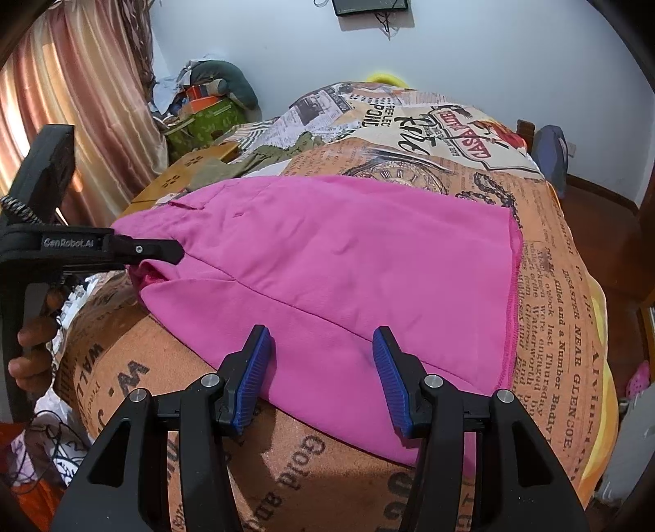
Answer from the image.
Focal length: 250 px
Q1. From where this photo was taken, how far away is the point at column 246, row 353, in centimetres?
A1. Somewhere near 9.2 centimetres.

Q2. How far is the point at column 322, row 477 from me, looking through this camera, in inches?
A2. 3.0 inches from the camera.

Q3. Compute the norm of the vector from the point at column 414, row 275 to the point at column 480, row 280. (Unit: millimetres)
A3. Estimated: 53 millimetres.

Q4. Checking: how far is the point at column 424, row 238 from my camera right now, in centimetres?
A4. 18.6 centimetres from the camera.

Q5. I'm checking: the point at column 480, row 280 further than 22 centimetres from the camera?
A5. no

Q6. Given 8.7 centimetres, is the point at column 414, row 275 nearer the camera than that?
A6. no

